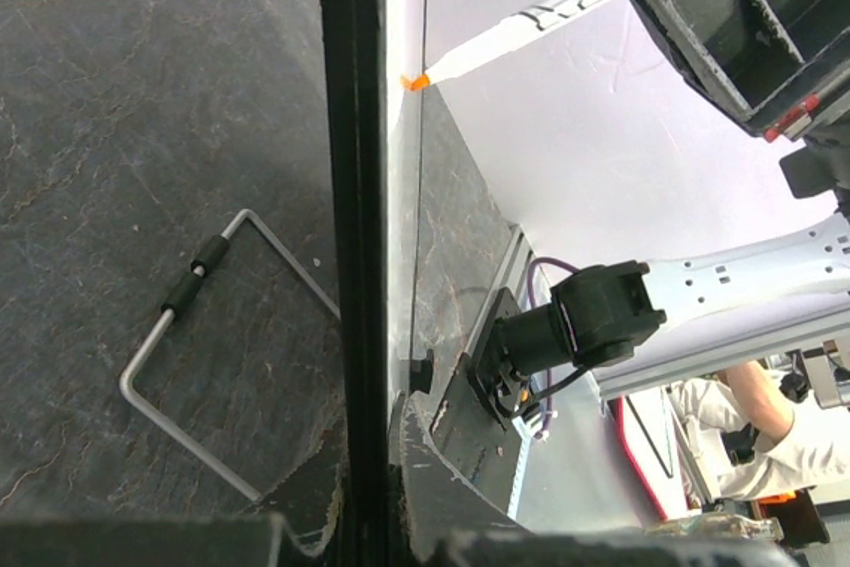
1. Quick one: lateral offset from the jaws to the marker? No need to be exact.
Right: 0.05 m
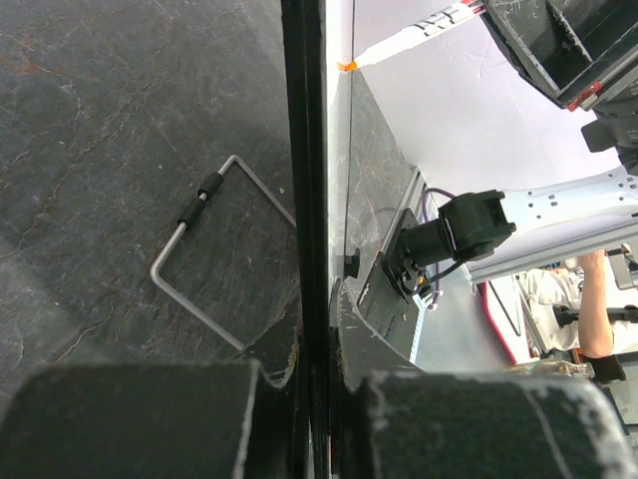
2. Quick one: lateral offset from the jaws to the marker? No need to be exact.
Right: 0.03 m
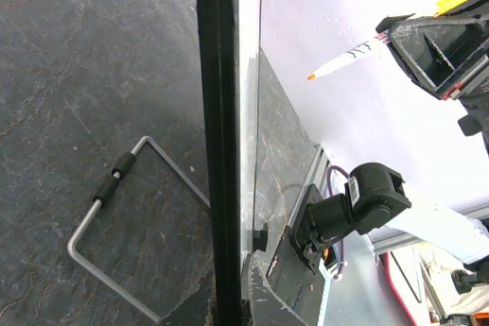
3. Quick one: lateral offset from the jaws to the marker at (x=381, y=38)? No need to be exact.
Right: 0.13 m
